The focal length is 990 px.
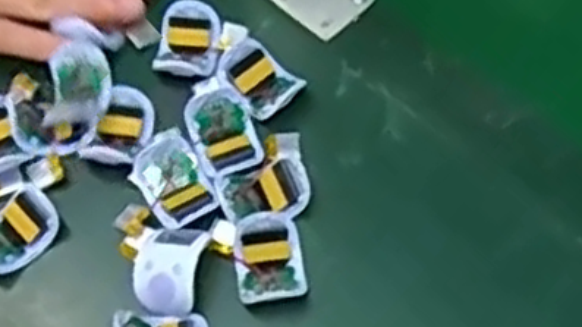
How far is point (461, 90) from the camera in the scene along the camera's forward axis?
0.503 metres

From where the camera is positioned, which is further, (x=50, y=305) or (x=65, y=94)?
(x=65, y=94)

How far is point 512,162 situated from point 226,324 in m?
0.160

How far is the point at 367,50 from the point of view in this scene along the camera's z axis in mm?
515

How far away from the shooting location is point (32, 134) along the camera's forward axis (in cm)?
48.8

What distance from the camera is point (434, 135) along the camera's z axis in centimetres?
49.3

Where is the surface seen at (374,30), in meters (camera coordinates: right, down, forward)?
(0.044, -0.070, 0.521)

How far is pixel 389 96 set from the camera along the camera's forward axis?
503 millimetres

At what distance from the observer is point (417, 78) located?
1.662 feet

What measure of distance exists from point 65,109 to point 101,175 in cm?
3.7

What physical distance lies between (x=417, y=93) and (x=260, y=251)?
0.117 meters

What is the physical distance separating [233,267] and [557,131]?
0.575ft

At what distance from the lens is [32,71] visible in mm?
511

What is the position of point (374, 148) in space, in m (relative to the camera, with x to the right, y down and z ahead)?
(0.041, -0.007, 0.491)

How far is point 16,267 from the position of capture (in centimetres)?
46.5

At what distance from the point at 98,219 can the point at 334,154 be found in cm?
11.9

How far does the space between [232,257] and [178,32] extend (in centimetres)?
12.7

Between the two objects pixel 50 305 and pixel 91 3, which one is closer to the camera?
pixel 50 305

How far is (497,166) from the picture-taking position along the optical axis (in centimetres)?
48.5

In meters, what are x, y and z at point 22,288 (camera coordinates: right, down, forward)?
(-0.124, 0.058, 0.462)
